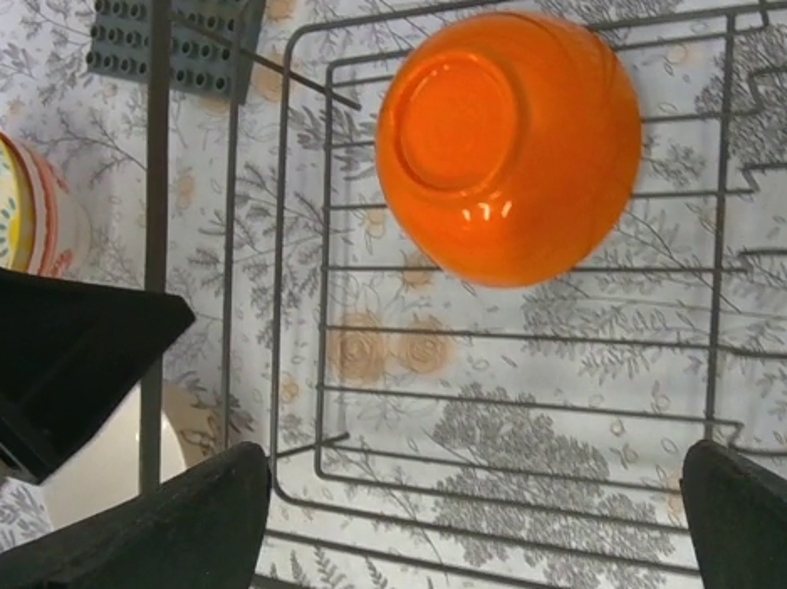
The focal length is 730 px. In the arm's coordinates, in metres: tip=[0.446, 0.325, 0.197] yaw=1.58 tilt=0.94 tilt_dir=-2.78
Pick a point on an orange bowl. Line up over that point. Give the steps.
Orange bowl: at (509, 119)
Going straight down, the gripper lands at: (663, 401)
Offset right in the image: about -0.038 m
Offset up in the image: about 0.106 m
Image right, in the arm's axes = (cos(yaw), sin(yaw)) = (cos(1.58), sin(1.58)) = (-0.009, 1.000)
Image up, in the arm's axes = (-sin(yaw), cos(yaw)) = (-1.000, -0.009)
Move = offset right * image right + offset up * image up = -0.038 * (-0.009, 1.000) + 0.106 * (-1.000, -0.009) = (-0.106, -0.039) m
Target = tip + move = (0.446, 0.325) + (-0.106, -0.039) = (0.340, 0.286) m
Distance to move = sqrt((-0.106)^2 + (-0.039)^2) = 0.113 m
Already lined up (within 0.02 m)? 0.113 >= 0.02, so no
